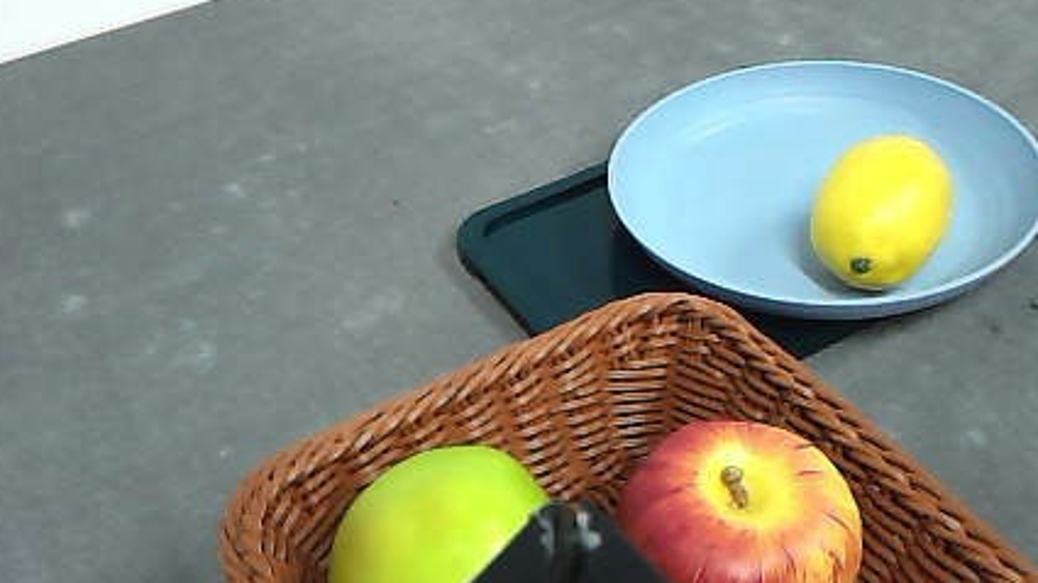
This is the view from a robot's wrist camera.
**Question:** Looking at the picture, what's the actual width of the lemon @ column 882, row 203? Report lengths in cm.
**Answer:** Roughly 5.3 cm.

